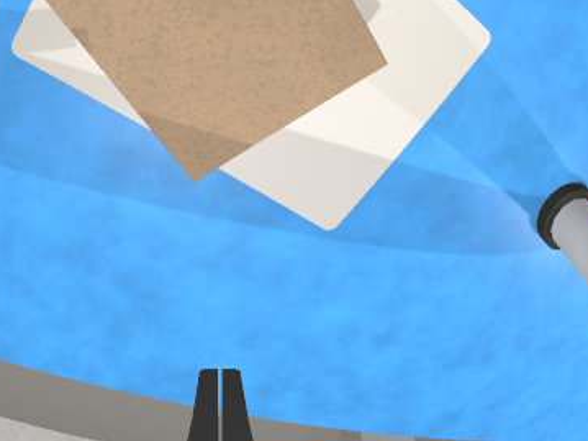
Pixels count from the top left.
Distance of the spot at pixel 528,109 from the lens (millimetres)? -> 535 mm
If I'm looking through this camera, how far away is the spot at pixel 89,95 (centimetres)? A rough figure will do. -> 45 cm
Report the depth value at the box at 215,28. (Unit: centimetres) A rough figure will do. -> 36 cm
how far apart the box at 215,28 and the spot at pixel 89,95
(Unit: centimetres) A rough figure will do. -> 17 cm
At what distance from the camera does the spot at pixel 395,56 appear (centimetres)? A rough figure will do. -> 48 cm
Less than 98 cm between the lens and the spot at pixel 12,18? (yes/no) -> Yes
